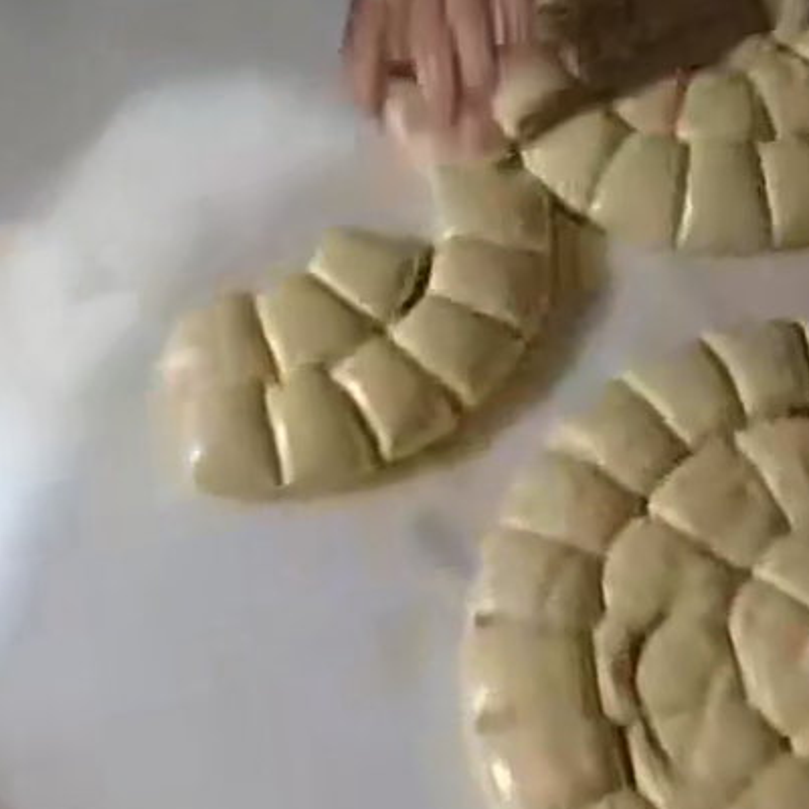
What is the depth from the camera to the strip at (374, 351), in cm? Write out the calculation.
Edges: (175, 454), (583, 229)
True size across the line of sight ≈ 20.5 cm
Apparent size = √((583 - 175)² + (454 - 229)²) = 466 px
Focal length ≈ 1450 px
Depth = focal length · true size / apparent size = 1450 · 20.5 / 466 = 63.8 cm
